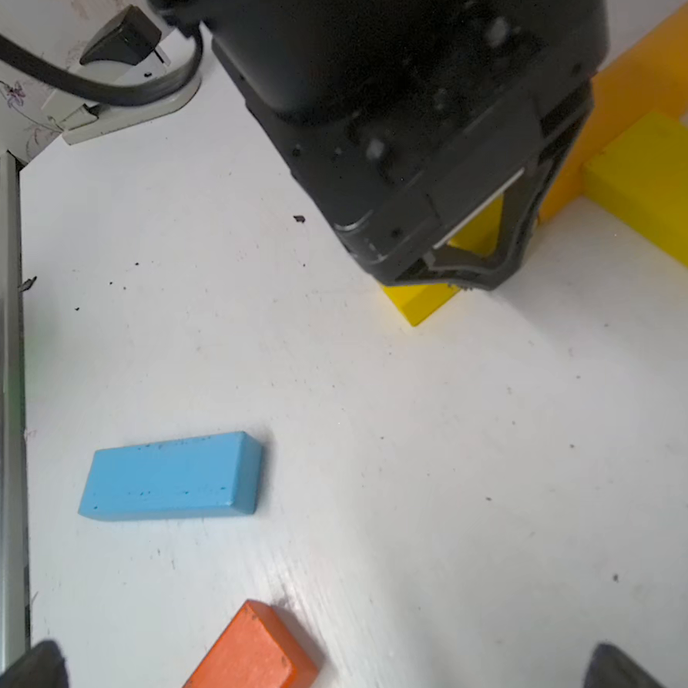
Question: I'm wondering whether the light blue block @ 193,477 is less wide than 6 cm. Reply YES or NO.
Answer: YES.

